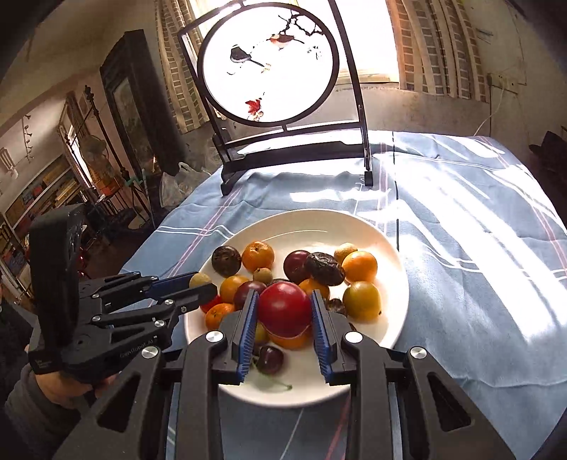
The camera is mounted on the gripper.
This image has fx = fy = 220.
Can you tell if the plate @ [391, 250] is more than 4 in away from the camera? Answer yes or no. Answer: Yes
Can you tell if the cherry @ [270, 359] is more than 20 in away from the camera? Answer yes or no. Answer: No
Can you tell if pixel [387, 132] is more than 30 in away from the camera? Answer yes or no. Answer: No
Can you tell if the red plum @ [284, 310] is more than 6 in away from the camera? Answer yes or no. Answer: No
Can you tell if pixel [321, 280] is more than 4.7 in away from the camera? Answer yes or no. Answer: Yes
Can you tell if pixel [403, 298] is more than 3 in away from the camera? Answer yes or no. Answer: Yes
